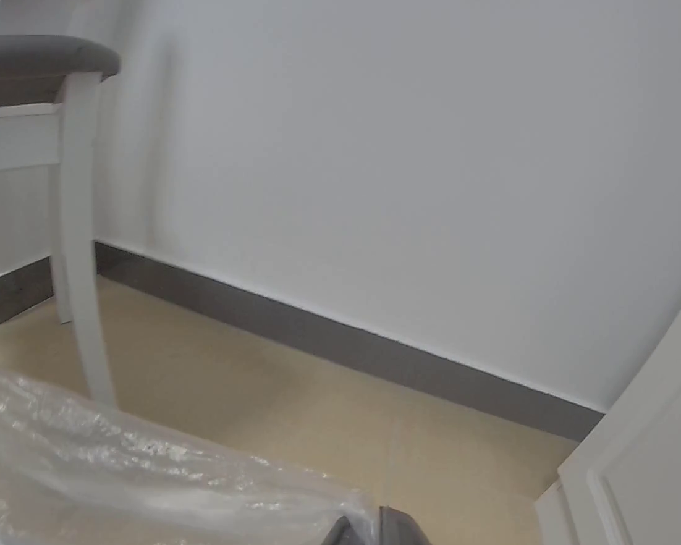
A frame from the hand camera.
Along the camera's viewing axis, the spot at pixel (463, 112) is 46 centimetres out.
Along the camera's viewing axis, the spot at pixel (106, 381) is 29 centimetres out.
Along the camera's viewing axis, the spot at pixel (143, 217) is 66 centimetres out.
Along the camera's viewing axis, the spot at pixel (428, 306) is 55 centimetres out.
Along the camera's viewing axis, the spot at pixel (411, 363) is 59 centimetres out.
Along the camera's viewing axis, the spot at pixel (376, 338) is 59 centimetres out.
